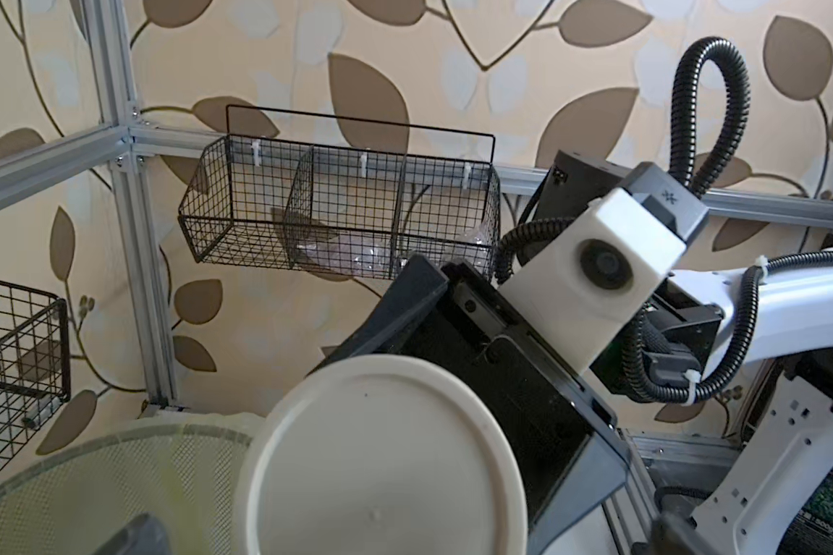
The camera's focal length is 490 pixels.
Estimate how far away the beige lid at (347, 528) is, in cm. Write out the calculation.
Real size: about 7.6 cm
Endpoints: (237, 534), (525, 520)
Size in the image = sqrt((525 - 237)^2 + (534 - 520)^2) = 288 px
Distance = focal length * real size / size in the image = 490 * 7.6 / 288 = 12.9 cm
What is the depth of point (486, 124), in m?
0.641
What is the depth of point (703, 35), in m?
0.587
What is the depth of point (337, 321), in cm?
78.4
